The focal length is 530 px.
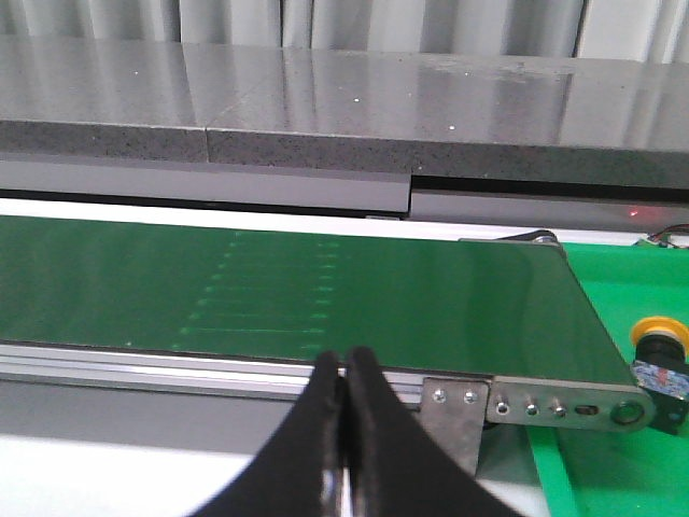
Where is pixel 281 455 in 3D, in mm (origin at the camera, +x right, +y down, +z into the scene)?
(-8, 29, 74)

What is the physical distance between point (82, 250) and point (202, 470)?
0.178 m

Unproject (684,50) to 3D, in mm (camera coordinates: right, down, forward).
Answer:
(667, -381, 1036)

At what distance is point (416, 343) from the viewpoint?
29.6 centimetres

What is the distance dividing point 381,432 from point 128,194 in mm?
600

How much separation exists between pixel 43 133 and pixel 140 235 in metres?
0.270

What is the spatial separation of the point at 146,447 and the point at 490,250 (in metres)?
0.265

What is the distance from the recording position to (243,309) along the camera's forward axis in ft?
1.052

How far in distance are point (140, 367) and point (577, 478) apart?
0.251 m

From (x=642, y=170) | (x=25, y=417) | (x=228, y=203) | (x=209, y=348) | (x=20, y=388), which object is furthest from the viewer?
(x=228, y=203)

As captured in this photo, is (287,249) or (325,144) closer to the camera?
(287,249)

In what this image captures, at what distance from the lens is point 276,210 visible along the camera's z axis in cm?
60.9

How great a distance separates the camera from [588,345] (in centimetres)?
29.9

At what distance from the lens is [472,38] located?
107.2 centimetres

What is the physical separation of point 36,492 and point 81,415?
0.056m

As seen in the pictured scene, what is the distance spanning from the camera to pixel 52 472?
0.995 feet

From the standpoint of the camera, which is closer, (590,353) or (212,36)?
(590,353)

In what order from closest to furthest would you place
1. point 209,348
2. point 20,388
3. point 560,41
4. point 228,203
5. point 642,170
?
point 209,348, point 20,388, point 642,170, point 228,203, point 560,41

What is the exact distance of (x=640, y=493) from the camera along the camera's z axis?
0.293 meters

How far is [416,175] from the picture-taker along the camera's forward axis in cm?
59.4

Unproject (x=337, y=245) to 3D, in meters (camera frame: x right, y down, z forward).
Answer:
(-0.003, -0.001, 0.393)

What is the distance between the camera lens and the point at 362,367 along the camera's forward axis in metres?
0.102

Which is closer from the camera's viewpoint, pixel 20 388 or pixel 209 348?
pixel 209 348
